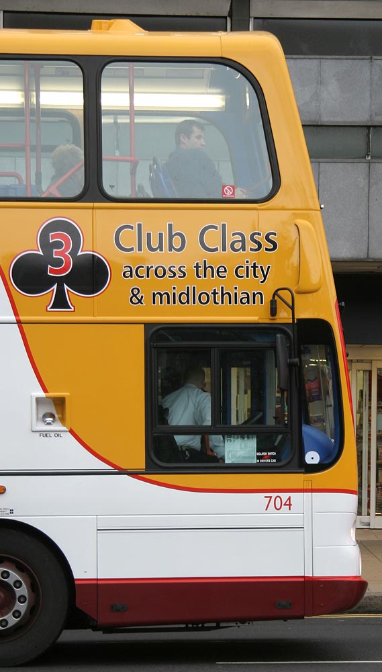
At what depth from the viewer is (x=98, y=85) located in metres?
13.4

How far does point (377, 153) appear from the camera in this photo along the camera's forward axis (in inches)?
1054

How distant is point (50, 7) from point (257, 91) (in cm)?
1418

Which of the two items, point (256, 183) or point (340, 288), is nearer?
point (256, 183)

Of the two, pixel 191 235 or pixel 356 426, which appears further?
pixel 356 426

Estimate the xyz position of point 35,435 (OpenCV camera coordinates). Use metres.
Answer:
(-1.09, 0.69, 12.96)

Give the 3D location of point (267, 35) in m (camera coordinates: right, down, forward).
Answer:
(0.57, -2.22, 13.67)

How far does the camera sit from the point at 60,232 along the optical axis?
1320cm

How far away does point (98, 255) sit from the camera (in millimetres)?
13234

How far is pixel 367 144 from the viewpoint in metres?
26.7

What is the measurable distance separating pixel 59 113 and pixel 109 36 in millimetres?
711

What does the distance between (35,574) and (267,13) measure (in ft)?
52.4

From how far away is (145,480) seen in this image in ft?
42.7

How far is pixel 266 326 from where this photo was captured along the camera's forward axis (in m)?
13.3

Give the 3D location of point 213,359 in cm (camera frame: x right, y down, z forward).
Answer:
(16, 17, 1328)

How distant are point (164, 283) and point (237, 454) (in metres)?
1.34

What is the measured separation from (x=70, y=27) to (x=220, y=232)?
48.3 ft

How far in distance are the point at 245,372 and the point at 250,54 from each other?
2.33 meters

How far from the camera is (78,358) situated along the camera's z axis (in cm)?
1311

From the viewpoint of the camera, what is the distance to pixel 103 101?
1341 centimetres

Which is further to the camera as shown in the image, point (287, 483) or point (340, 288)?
point (340, 288)
